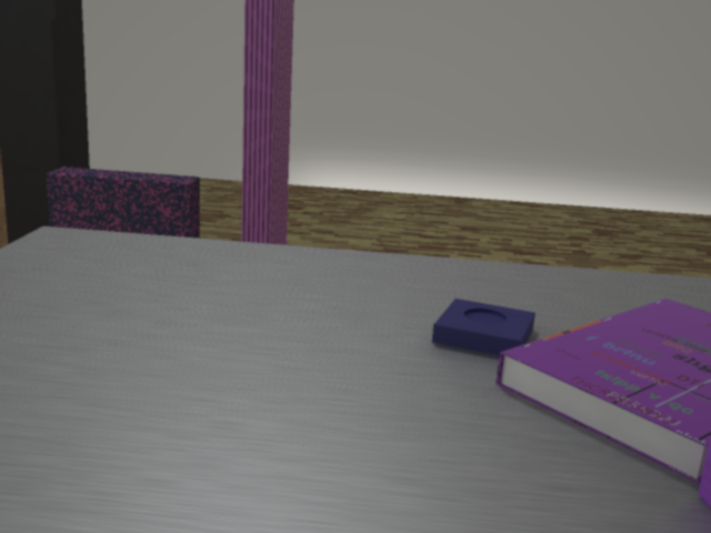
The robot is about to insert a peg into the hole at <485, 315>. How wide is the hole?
3.0 cm
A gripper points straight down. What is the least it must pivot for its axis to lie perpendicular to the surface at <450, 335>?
90 degrees
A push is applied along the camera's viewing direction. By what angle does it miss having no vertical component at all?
17 degrees
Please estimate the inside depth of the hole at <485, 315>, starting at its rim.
0.3 cm
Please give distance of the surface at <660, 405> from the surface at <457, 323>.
15.5 cm
